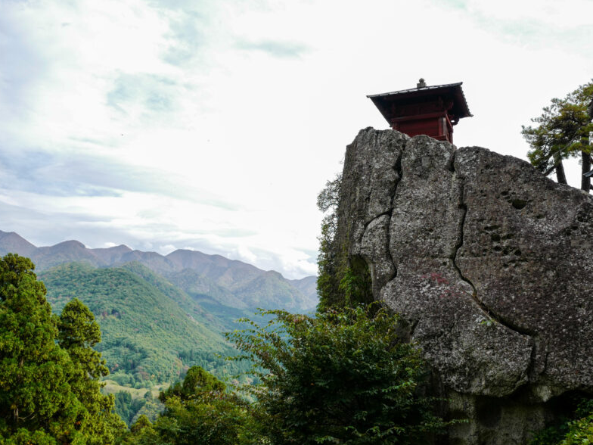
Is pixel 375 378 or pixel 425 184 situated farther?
pixel 425 184

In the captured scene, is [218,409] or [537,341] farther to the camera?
[218,409]

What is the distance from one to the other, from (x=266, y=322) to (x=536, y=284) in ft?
20.4

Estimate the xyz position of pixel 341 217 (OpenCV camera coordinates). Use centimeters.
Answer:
(144, -16, 1519)

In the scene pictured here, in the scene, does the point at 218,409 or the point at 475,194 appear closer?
the point at 475,194

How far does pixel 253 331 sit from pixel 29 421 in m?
9.34

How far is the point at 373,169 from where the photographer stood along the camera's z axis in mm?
13383

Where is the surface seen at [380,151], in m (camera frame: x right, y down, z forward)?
(2.37, -2.00, 13.47)

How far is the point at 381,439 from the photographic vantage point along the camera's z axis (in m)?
8.33

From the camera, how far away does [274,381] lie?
9.41 meters

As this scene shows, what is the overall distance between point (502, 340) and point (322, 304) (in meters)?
6.43

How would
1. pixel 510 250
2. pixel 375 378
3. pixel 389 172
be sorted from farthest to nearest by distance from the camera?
pixel 389 172, pixel 510 250, pixel 375 378

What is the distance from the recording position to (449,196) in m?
11.8

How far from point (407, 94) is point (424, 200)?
7296mm

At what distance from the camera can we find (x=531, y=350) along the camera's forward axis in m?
9.35

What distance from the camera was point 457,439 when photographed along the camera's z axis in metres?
9.49

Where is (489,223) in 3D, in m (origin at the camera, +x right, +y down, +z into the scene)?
(4.53, 0.03, 11.04)

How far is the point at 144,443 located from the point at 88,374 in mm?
6111

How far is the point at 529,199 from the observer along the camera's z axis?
10923mm

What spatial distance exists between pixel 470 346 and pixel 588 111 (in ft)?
50.8

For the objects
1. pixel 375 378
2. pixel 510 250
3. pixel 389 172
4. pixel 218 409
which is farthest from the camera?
pixel 218 409

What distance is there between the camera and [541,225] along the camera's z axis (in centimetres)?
1056

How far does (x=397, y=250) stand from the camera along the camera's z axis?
38.7 ft
